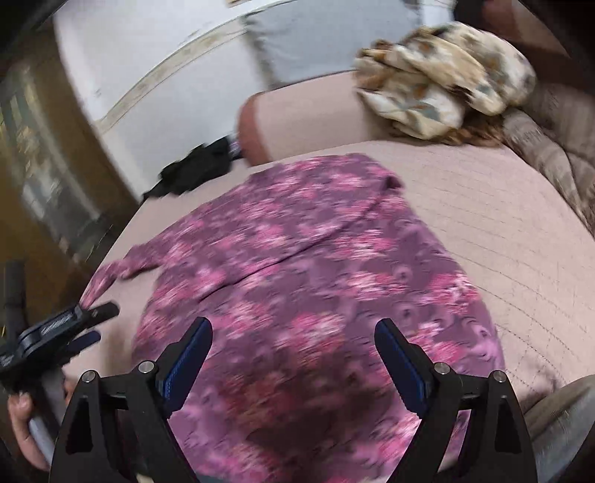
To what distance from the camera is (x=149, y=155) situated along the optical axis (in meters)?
0.99

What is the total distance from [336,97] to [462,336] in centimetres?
64.2

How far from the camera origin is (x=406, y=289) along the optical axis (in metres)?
0.20

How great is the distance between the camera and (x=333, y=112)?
542 mm

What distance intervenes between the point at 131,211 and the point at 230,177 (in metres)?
0.86

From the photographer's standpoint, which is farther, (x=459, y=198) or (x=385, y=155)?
(x=385, y=155)

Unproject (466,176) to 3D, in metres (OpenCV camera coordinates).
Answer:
(0.315, -0.142, 0.307)

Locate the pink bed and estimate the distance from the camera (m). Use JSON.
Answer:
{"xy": [483, 230], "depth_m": 0.223}

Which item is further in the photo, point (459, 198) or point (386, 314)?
point (459, 198)

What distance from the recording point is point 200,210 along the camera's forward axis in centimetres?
50.4

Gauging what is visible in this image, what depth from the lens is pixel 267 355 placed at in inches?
8.19

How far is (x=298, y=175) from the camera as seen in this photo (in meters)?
0.45

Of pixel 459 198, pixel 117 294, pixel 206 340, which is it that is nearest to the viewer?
pixel 206 340

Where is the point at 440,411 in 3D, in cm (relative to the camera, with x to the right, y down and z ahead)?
(4.5, 4.8, 4.6)

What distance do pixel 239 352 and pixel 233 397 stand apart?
50 mm

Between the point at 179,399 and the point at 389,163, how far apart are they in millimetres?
498

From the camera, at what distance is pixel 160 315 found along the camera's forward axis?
28.4 cm

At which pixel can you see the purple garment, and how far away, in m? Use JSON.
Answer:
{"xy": [298, 260], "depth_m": 0.287}

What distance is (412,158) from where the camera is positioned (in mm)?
406
